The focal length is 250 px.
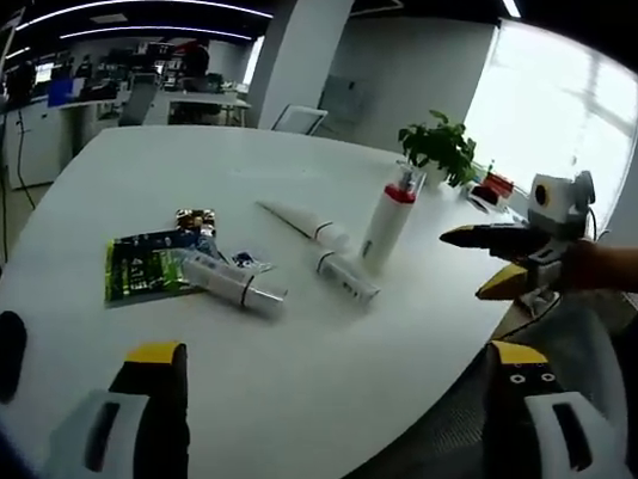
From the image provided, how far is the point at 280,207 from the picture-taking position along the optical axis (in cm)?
45.6

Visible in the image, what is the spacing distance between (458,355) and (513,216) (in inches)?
56.32

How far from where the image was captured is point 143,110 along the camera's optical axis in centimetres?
138.1

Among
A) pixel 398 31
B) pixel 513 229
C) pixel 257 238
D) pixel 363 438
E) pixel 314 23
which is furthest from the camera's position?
pixel 398 31

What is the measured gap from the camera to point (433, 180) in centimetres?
103.5

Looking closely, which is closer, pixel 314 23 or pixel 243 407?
pixel 243 407

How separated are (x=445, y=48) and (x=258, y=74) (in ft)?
7.45

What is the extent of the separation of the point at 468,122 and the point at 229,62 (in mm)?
5525

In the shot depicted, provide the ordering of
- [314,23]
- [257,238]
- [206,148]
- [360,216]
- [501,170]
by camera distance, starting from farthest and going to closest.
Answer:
[314,23], [501,170], [206,148], [360,216], [257,238]

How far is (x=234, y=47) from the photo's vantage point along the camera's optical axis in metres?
4.55

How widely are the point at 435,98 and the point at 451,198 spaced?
6.700 feet

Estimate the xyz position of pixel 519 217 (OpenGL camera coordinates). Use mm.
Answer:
(1333, 137, -1296)

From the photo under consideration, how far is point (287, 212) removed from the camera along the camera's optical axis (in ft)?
1.45

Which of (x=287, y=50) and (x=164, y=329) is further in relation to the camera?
(x=287, y=50)

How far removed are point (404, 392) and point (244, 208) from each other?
38.4 centimetres

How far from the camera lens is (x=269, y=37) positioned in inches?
91.63

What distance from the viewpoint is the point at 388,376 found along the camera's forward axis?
0.23 m

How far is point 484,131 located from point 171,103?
310.3cm

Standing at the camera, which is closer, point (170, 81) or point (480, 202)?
point (480, 202)

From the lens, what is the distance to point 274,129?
4.078 ft

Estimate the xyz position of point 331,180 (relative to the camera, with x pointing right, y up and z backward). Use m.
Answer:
(0.035, 0.166, -0.703)

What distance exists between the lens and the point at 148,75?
2489mm

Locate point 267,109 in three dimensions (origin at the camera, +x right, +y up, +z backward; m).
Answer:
(-0.625, 1.496, -2.607)
